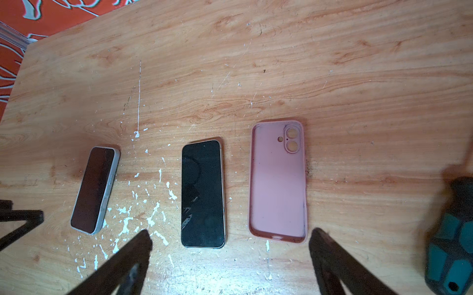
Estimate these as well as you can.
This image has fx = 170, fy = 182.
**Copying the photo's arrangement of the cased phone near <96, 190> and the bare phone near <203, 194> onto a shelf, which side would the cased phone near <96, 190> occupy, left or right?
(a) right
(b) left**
(b) left

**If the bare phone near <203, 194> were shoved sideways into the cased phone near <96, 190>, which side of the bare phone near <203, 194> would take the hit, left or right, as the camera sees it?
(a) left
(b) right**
(a) left

